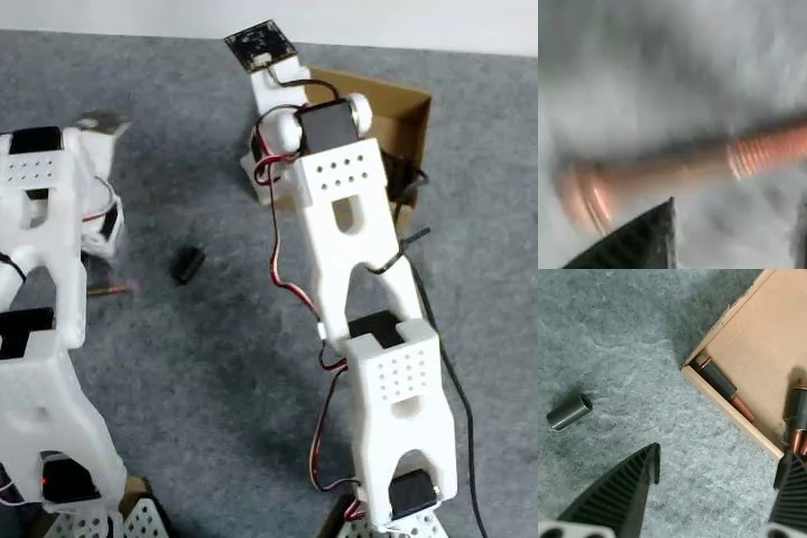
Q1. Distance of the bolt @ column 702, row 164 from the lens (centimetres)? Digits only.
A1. 15.0

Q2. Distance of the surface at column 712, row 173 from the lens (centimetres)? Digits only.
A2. 15.1

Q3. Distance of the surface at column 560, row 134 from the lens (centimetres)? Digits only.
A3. 14.9

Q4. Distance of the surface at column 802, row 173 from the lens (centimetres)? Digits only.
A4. 15.0

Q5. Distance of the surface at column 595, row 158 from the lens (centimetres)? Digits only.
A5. 15.2

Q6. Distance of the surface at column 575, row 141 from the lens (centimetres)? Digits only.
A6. 14.9

